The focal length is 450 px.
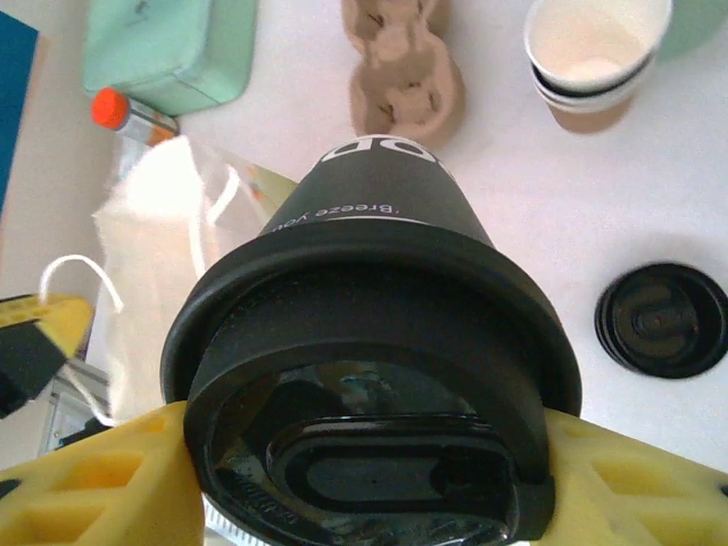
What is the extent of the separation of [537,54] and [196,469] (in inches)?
13.50

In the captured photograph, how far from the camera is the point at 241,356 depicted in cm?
7.2

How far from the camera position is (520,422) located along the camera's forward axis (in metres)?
0.071

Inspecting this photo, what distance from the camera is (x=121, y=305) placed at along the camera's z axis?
321mm

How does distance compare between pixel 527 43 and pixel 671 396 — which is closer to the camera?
pixel 527 43

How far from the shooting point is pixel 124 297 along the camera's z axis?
12.75 inches

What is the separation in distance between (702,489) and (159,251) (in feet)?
1.070

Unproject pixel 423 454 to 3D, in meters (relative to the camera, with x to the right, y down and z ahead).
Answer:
(0.011, 0.033, 0.081)

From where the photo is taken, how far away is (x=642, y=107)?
40.0cm

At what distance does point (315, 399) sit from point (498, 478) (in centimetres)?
3.7

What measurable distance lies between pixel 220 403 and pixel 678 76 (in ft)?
1.567

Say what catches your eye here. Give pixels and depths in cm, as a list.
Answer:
- orange-capped bottle (110, 108): 59.0 cm
- takeout coffee (375, 262): 7.7 cm
- mint-green pouch (171, 46): 56.9 cm

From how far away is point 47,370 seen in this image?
299 mm

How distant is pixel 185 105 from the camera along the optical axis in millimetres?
647

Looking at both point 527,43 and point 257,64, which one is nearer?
point 527,43

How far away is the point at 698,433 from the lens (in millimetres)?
358

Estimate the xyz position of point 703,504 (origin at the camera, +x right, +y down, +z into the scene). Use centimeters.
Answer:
(4.6, 3.1, 6.0)

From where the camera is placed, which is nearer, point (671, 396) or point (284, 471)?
point (284, 471)
